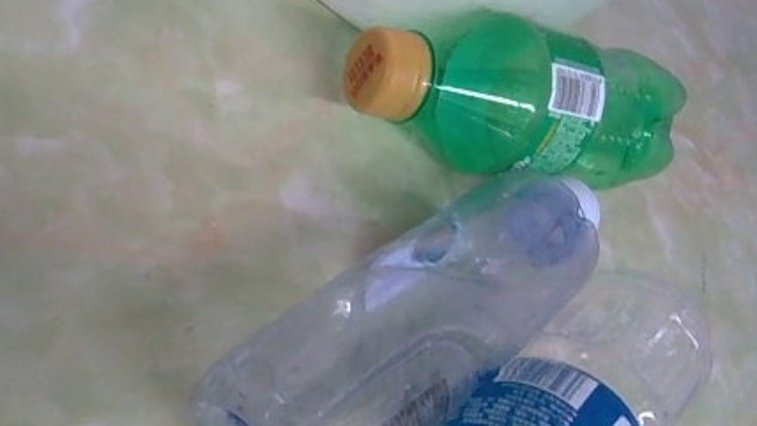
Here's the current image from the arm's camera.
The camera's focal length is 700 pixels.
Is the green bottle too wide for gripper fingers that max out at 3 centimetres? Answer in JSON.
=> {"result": true}
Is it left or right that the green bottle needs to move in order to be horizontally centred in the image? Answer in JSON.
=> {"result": "left"}
